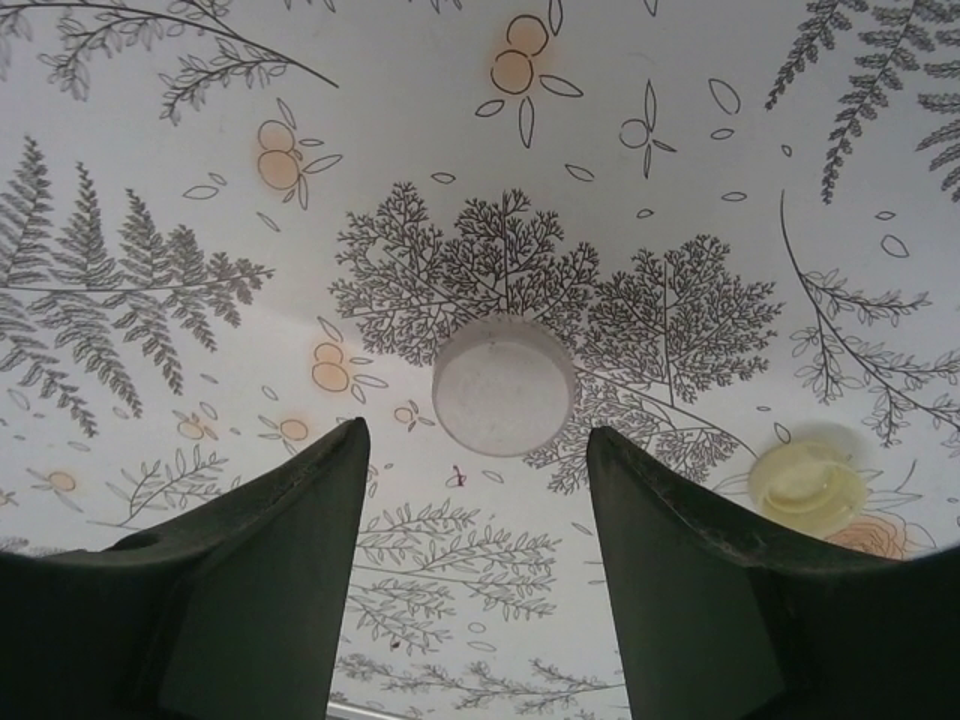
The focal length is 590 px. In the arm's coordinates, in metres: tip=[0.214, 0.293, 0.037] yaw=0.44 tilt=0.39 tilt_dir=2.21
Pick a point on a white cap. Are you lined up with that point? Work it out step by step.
White cap: pixel (504, 386)
Where the gripper would land: (480, 406)
Gap right in the picture ≈ 0.006 m
Gap up in the picture ≈ 0.006 m
Picture right, in the arm's axes = (cos(yaw), sin(yaw)) = (cos(0.44), sin(0.44)) = (0.905, 0.426)
Picture up, in the arm's axes = (-sin(yaw), cos(yaw)) = (-0.426, 0.905)
Move = gap right * picture right + gap up * picture up = 0.006 * (0.905, 0.426) + 0.006 * (-0.426, 0.905) = (0.003, 0.008) m
Goal = tip + move = (0.214, 0.293) + (0.003, 0.008) = (0.217, 0.301) m
Length of the move = sqrt(0.003^2 + 0.008^2) = 0.009 m
Lined up (within 0.02 m)? 0.009 < 0.02, so yes
